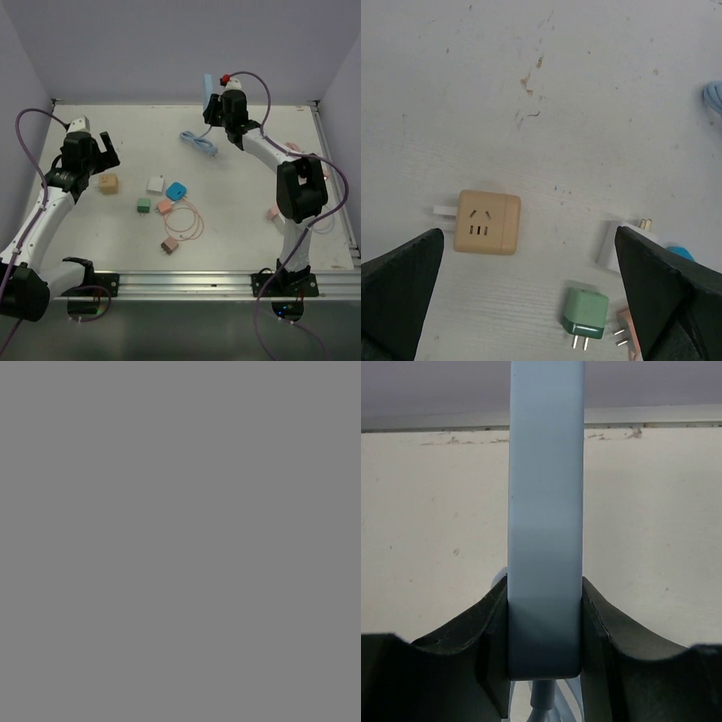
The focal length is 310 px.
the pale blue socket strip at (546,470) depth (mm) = 107
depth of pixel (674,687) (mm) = 43
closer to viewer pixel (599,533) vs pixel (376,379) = pixel (599,533)
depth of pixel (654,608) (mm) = 278
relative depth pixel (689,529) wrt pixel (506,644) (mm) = 172
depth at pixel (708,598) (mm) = 266
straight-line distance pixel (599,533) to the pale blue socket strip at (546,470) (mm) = 214
